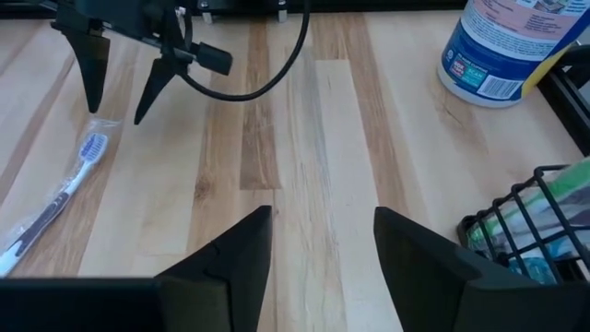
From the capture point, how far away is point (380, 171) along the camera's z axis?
301 mm

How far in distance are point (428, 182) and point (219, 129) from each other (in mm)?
224

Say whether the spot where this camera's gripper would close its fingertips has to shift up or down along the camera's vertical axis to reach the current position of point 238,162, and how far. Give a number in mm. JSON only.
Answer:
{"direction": "up", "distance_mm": 23}

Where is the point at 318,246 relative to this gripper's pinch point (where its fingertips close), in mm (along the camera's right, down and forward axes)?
(9, 51, 151)

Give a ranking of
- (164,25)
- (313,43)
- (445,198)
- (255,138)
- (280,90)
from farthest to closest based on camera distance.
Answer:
(313,43), (280,90), (255,138), (445,198), (164,25)

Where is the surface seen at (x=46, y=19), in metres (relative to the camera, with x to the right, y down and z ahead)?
(-0.359, -0.212, 0.427)

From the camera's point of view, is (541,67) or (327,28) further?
(327,28)

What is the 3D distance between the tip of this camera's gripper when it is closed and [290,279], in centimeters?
15.6

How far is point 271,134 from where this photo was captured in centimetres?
32.4

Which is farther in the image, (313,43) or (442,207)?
(313,43)

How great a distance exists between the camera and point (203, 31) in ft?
1.364

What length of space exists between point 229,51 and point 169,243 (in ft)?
0.850

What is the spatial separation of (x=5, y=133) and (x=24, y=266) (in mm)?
164

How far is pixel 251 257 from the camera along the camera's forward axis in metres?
0.074

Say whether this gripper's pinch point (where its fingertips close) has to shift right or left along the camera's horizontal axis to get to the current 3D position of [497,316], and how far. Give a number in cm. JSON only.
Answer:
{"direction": "right", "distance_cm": 2.3}

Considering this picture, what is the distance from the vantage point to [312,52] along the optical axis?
39.7cm

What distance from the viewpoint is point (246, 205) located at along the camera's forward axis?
0.280m

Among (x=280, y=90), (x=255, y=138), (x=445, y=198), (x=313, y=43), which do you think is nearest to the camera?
(x=445, y=198)

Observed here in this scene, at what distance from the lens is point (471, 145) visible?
1.047 feet

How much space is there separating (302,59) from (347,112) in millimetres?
104

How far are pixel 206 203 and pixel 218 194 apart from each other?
14mm

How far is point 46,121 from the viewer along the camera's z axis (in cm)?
33.0

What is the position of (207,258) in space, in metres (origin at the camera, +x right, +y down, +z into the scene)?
(-0.019, 0.020, 0.066)

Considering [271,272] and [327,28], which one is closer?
[271,272]

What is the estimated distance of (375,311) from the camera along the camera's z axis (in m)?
0.234

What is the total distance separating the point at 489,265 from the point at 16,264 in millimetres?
337

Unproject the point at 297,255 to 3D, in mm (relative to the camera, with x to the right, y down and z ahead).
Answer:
(1, 76, 256)
